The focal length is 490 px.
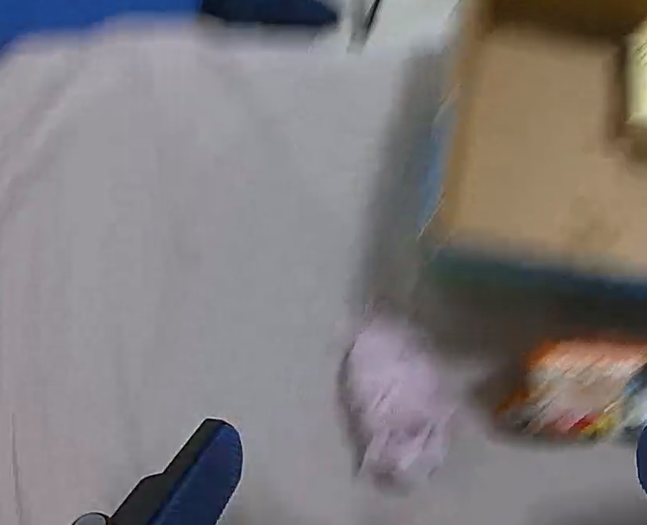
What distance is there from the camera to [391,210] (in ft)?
1.03

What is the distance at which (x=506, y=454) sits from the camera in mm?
251

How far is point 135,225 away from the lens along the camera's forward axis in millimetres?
354

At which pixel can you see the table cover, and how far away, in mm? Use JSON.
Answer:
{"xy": [134, 233], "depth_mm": 352}

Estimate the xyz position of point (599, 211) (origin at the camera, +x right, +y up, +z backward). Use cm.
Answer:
(18.0, 3.6, -28.0)

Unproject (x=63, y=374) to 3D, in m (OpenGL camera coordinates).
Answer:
(-0.206, -0.082, -0.330)

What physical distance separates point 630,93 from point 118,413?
0.44 m

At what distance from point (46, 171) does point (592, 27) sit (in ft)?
1.58

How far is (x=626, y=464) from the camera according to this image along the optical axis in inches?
9.02

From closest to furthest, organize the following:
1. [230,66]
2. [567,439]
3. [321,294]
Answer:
[567,439], [321,294], [230,66]

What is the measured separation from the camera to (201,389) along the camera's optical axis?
305 mm

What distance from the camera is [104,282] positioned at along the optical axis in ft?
1.13

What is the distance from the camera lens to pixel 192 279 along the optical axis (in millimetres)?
331

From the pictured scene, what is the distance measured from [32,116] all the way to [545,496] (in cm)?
54.7

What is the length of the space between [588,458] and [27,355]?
0.42m

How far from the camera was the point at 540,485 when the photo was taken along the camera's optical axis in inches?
9.40

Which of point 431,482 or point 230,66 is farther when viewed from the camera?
point 230,66

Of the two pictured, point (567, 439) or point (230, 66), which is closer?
point (567, 439)
